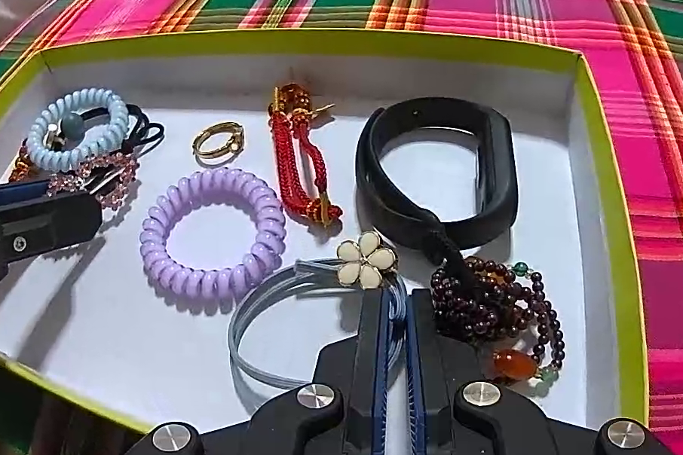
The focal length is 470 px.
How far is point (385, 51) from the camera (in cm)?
17.9
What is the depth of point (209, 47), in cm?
18.8
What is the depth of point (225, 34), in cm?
18.4
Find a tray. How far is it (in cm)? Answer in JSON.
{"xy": [79, 319], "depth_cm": 13.3}
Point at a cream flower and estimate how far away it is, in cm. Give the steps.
Location: (368, 258)
Opposite edges: (342, 261), (396, 259)
Size in pixels = sqrt((396 - 342)**2 + (261 - 259)**2) = 54 px
Real size ~ 1.5 cm
Distance from the camera = focal length * real size / size in pixels = 470 * 1.5 / 54 = 13.1 cm
